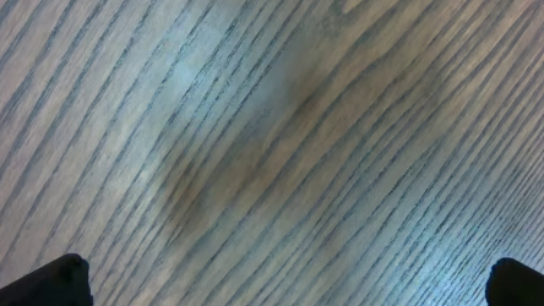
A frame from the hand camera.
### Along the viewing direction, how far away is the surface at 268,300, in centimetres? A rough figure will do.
18 cm

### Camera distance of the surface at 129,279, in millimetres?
183 mm

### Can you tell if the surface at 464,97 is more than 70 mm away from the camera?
yes

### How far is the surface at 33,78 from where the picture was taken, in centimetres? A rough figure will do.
17 cm

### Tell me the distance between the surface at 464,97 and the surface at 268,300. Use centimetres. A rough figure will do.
12 cm

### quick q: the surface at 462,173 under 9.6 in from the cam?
yes

